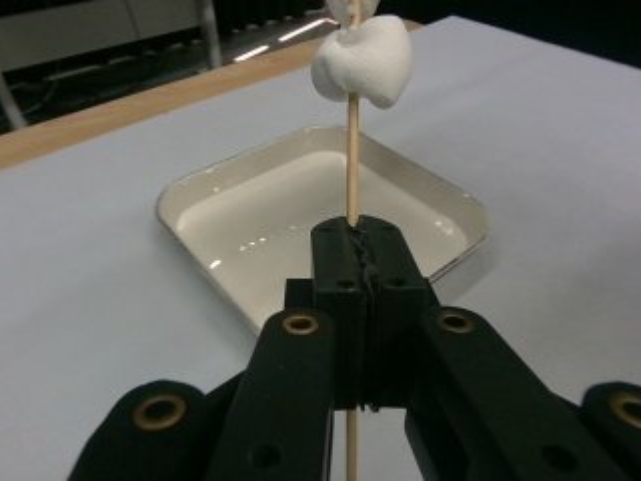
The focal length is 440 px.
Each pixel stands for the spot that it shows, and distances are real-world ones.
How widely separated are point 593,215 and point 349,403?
26.0 centimetres

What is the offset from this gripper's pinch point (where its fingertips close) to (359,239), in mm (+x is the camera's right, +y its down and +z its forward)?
(1, -8, -19)

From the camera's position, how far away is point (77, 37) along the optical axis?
4.703 ft

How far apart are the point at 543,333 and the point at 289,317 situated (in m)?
0.18

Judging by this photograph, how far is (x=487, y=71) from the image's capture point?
0.43 m

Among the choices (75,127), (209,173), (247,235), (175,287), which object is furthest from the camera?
(75,127)

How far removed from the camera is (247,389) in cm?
5.7

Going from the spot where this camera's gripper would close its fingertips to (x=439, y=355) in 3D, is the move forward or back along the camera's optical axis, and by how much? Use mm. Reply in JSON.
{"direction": "back", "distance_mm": 49}

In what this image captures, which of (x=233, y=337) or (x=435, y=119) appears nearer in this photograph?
(x=233, y=337)

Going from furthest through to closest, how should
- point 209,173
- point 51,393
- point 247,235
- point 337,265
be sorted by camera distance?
1. point 209,173
2. point 247,235
3. point 51,393
4. point 337,265

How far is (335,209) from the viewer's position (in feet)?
0.90

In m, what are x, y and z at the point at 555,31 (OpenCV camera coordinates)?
(0.372, -0.332, 0.693)

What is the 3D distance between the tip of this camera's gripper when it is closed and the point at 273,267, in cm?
12.8

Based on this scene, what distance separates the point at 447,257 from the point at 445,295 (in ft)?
0.09

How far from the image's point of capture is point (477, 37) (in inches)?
19.63

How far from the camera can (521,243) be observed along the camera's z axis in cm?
25.5

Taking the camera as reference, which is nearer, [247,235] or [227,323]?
[227,323]

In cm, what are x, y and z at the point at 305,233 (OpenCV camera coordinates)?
(-0.9, -0.4, 25.8)

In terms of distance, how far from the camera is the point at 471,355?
0.06 metres

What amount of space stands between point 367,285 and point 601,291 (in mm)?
205

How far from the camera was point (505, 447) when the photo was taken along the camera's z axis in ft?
0.16

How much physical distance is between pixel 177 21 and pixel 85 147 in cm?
154.2

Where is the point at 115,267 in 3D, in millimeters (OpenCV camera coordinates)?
(-114, 15, 238)

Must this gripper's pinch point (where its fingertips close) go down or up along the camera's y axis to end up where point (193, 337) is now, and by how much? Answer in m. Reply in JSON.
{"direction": "down", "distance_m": 0.039}

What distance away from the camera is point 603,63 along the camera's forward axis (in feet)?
1.47

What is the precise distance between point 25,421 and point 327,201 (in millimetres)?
192

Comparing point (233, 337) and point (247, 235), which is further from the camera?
point (247, 235)
